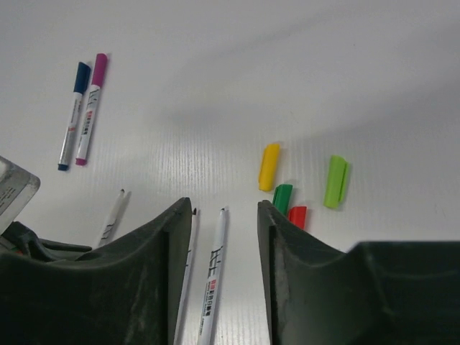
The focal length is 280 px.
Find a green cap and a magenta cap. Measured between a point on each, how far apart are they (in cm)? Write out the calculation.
Green cap: at (338, 177), depth ≈ 22.5 cm
Magenta cap: at (101, 57), depth ≈ 34.7 cm
Offset across the image ≈ 28.7 cm
Depth offset = 34.7 - 22.5 = 12.2 cm
Distance = √(offset across the image² + depth offset²) = √(28.7² + 12.2²) = 31.2 cm
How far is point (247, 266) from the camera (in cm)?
24.3
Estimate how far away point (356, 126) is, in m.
0.234
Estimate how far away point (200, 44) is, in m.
0.307
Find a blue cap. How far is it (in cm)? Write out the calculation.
Pixel: (83, 71)
Edge pixels: (79, 93), (85, 64)
Size in the image = √((85 - 79)² + (93 - 64)²) = 30 px
Physical size ≈ 3.8 cm
Distance = focal length · physical size / size in the image = 280 · 3.8 / 30 = 35.5 cm
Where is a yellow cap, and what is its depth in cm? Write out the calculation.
Pixel: (267, 172)
Edge pixels: (264, 190), (273, 143)
Size in the image = √((273 - 264)² + (190 - 143)²) = 48 px
Physical size ≈ 4.2 cm
Distance = focal length · physical size / size in the image = 280 · 4.2 / 48 = 24.5 cm
